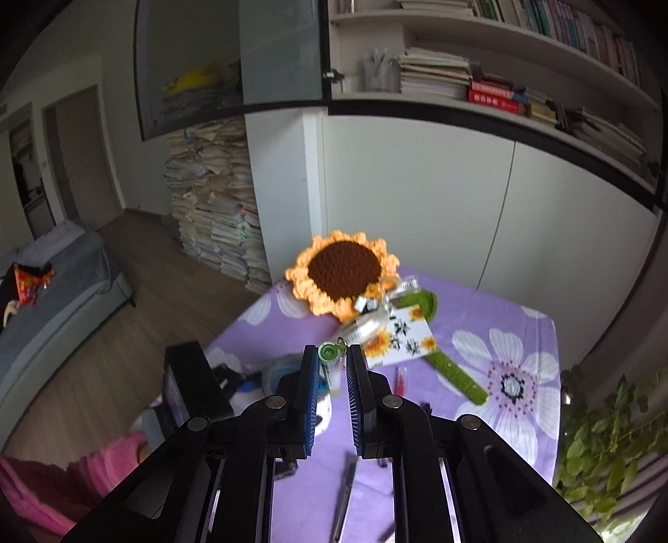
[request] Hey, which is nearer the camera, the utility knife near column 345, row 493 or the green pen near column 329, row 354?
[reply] The green pen
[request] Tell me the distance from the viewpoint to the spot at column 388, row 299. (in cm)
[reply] 40.2 centimetres
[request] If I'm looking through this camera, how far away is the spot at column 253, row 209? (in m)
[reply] 1.023 metres
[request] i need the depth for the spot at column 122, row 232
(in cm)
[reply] 212.5 centimetres
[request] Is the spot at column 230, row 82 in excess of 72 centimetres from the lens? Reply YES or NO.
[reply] NO
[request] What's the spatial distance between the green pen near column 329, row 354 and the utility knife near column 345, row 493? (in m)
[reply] 0.228 metres
